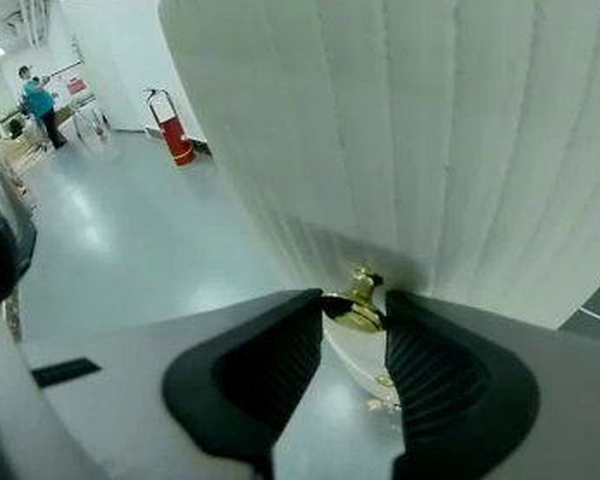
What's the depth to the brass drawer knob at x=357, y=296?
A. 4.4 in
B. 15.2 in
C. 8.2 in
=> A
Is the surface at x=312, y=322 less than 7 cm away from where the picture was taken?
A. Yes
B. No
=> B
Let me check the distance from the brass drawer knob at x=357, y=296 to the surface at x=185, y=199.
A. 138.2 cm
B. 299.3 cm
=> A
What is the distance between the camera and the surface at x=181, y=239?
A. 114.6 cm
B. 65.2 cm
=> A
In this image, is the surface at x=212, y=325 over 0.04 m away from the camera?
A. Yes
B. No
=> A
